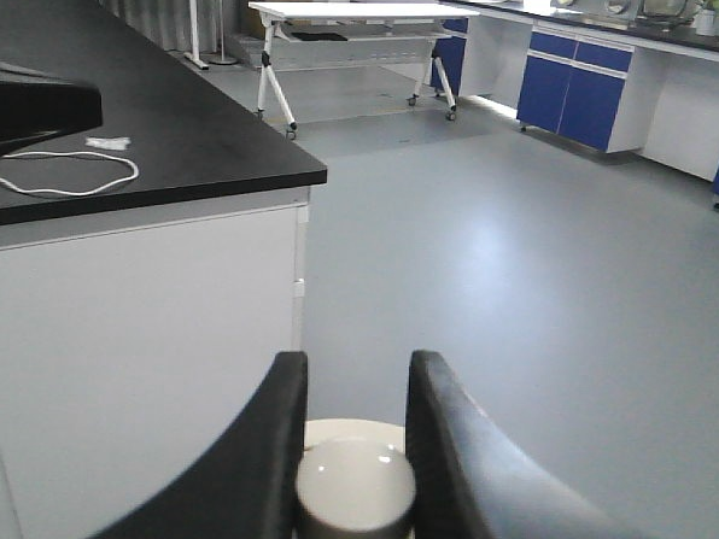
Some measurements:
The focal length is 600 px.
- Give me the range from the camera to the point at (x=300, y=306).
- 1.12 metres
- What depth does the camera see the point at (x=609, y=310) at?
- 2.14 metres
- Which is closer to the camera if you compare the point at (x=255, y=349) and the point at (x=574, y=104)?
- the point at (x=255, y=349)
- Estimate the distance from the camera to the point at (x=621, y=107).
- 3.43 metres
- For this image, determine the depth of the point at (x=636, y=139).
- 3.62 metres
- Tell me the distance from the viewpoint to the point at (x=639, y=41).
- 3.20 metres
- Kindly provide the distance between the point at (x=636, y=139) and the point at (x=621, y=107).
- 0.29 metres
